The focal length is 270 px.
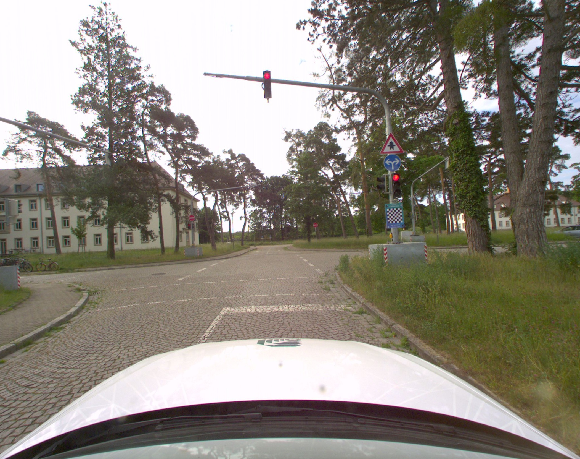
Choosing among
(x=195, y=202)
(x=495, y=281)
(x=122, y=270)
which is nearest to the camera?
(x=495, y=281)

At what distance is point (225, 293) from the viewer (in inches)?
303

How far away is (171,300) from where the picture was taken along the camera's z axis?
285 inches

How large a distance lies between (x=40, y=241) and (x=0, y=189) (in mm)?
12886

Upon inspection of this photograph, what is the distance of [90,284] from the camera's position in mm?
11850

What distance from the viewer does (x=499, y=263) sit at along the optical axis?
7.65m

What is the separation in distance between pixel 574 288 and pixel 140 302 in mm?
9711

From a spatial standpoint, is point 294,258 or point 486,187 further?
point 294,258

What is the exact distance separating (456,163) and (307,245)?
2828 cm

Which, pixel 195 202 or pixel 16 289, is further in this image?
pixel 195 202

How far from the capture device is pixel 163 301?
715 cm

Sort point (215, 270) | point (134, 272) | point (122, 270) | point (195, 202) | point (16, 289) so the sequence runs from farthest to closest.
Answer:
point (195, 202) > point (122, 270) > point (134, 272) > point (215, 270) > point (16, 289)

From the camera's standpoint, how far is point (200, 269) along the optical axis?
15.2 meters

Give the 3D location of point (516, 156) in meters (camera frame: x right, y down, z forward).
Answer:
(7.78, -2.46, 9.75)

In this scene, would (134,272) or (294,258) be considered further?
(294,258)

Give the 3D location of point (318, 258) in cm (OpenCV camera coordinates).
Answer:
(192, 201, 1871)

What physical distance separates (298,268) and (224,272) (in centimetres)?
367

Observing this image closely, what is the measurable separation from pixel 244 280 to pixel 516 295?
7846mm

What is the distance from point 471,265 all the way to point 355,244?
22.4m

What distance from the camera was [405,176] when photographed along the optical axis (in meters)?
37.6

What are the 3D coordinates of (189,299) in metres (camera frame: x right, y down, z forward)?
(-2.79, 1.90, 7.17)

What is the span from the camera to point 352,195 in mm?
31407

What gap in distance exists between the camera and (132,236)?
157 ft
